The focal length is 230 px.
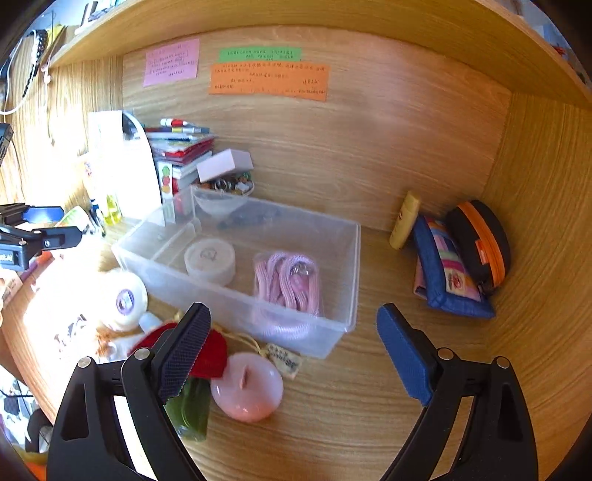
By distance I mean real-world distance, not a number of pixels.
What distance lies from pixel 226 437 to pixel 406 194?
1.382 ft

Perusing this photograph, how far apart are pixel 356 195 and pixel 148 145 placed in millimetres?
347

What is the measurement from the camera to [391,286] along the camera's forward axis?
0.304m

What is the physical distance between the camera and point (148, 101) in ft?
1.126

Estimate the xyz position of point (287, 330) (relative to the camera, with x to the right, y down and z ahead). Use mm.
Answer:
(-4, 74, 190)

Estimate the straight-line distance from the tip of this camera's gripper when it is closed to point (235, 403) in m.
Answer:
0.096

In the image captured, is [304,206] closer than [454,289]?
No

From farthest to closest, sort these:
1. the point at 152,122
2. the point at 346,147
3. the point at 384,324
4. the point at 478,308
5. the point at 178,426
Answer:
the point at 152,122
the point at 346,147
the point at 478,308
the point at 178,426
the point at 384,324

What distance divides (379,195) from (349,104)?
0.538ft

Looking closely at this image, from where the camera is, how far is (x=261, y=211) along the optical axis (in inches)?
12.18

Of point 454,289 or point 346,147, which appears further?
point 346,147

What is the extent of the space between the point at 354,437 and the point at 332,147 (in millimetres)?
389

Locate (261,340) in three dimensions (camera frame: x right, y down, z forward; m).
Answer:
(-0.032, 0.098, 0.221)

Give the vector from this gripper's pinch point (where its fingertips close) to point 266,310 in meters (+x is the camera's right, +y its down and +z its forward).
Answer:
(-0.022, 0.014, 0.046)

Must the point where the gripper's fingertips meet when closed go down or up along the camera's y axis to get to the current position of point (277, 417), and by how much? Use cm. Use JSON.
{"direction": "down", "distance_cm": 11.6}

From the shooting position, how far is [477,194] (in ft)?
1.009

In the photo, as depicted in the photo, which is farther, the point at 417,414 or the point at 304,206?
the point at 304,206

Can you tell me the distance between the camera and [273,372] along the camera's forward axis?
0.556 feet

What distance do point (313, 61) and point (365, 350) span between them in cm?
40.1

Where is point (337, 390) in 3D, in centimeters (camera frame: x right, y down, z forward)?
(4.4, 14.0, 18.6)

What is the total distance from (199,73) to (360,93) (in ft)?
0.930

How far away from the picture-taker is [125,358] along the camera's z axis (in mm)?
135

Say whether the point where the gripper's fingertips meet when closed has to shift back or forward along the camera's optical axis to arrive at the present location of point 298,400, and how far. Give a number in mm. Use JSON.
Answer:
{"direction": "forward", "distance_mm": 46}

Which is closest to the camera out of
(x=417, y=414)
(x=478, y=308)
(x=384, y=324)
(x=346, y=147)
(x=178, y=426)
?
(x=384, y=324)

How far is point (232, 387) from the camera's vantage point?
14.8 centimetres

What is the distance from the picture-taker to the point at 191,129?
325mm

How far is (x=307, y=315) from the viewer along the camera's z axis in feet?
0.559
